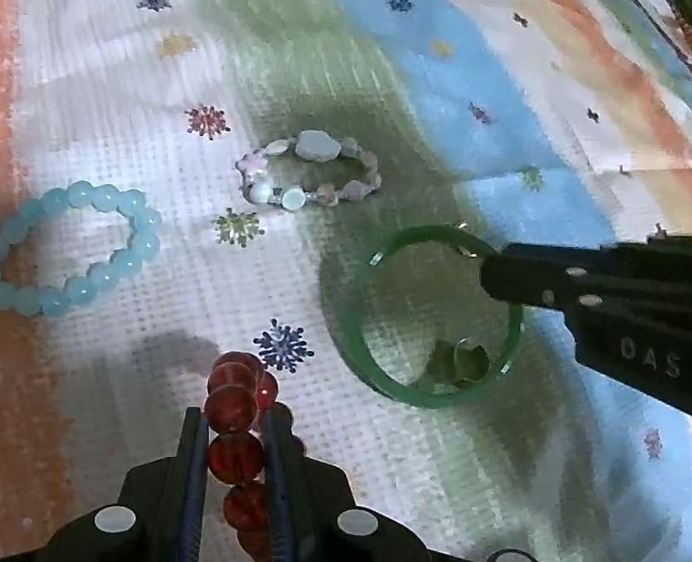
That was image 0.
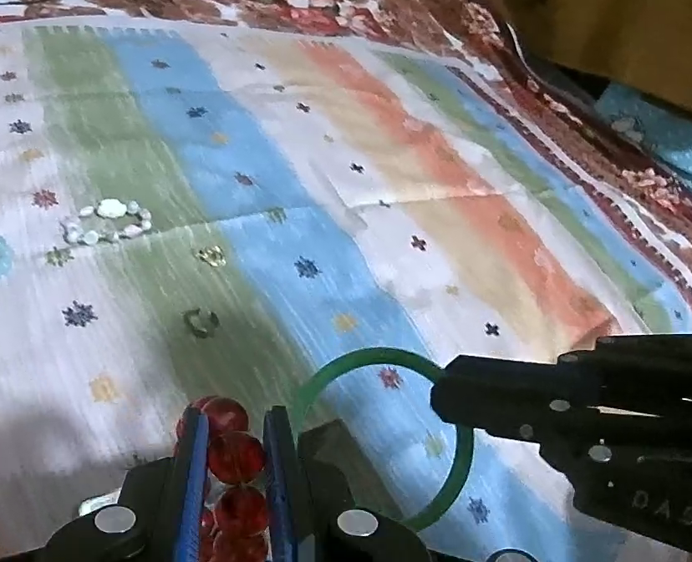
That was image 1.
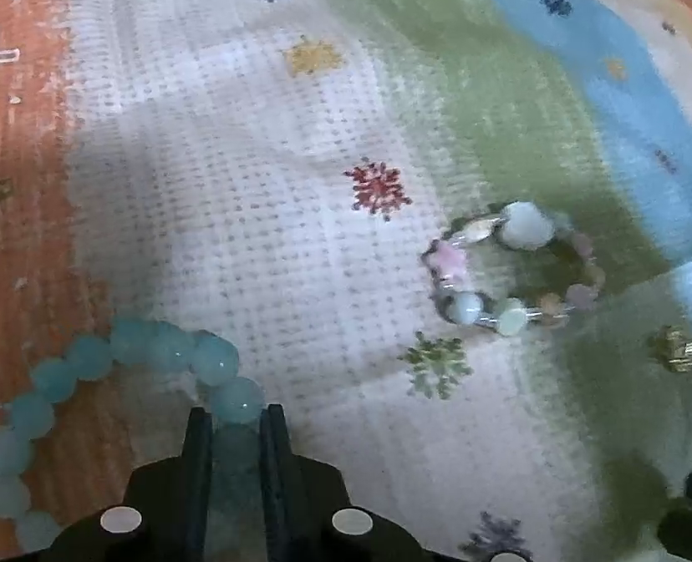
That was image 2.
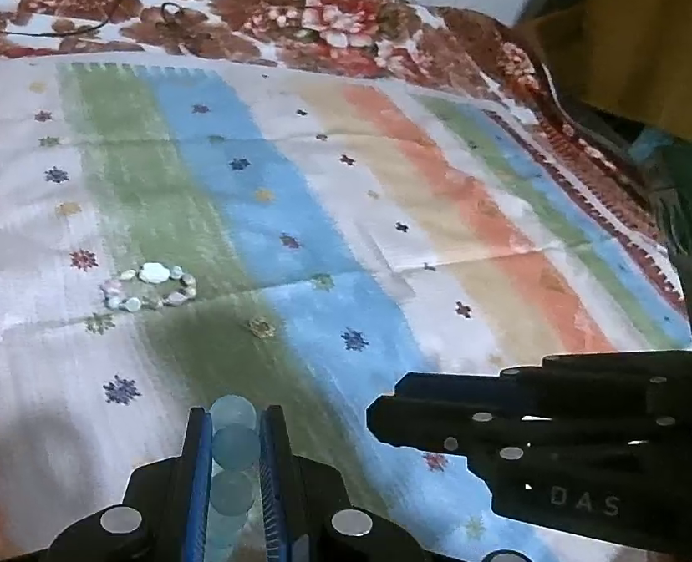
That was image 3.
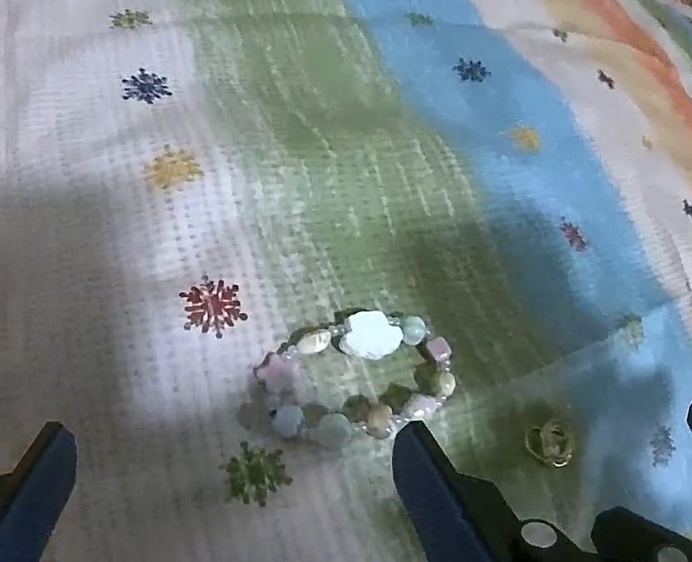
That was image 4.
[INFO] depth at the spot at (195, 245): 7.1 inches
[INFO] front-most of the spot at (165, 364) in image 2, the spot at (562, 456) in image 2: the spot at (165, 364) in image 2
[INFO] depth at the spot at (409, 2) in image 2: 8.8 inches
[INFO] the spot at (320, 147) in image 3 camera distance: 24.4 inches
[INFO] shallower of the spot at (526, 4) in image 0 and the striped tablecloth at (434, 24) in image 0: the striped tablecloth at (434, 24) in image 0
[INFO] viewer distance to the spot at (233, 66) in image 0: 10.4 inches
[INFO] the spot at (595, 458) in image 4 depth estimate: 7.7 inches
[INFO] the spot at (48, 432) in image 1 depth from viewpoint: 9.5 inches
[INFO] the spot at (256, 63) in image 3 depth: 29.5 inches
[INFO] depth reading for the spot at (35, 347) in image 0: 6.3 inches
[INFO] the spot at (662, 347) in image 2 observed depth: 7.1 inches
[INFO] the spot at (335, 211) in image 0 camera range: 9.5 inches
